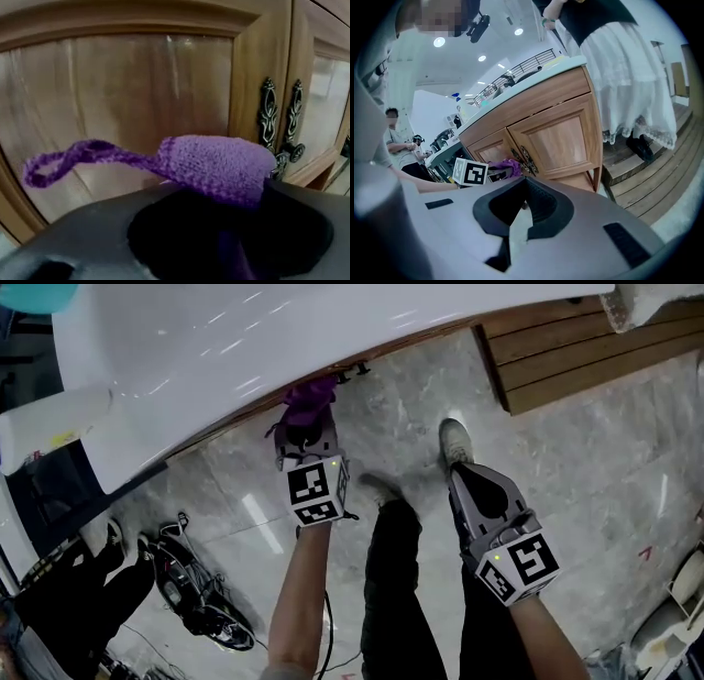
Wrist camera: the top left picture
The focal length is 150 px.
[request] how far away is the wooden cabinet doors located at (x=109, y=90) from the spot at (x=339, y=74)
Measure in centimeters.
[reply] approx. 28.3 centimeters
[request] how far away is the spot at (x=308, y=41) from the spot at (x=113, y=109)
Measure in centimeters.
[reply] approx. 16.9 centimeters
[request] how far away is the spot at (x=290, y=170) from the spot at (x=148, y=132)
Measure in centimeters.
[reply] approx. 19.3 centimeters
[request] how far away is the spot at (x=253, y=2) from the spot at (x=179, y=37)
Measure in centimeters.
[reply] approx. 5.5 centimeters
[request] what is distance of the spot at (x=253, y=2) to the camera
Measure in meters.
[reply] approx. 0.060 meters
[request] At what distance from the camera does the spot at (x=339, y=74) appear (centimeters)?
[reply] approx. 11.6 centimeters
